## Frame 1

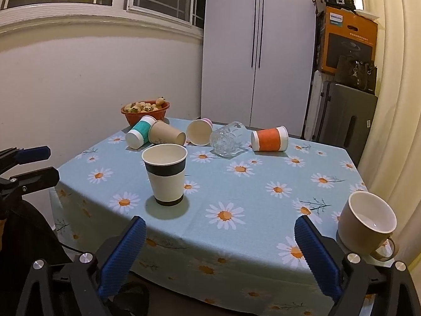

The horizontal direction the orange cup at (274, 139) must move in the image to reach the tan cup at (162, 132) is left.
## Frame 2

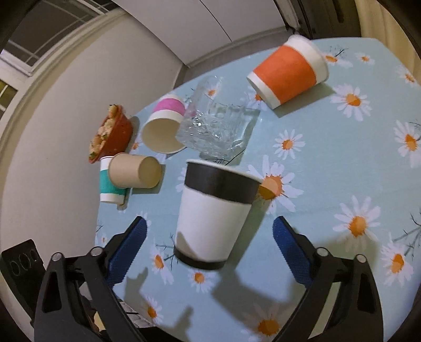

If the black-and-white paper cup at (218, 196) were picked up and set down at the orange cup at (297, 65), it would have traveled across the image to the right.
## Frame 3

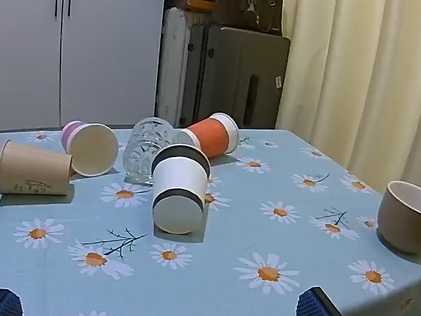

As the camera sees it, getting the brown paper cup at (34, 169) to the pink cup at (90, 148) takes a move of 0.054 meters to the right, 0.034 meters up and 0.074 meters forward.
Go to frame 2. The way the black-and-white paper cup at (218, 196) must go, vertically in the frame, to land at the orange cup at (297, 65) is up.
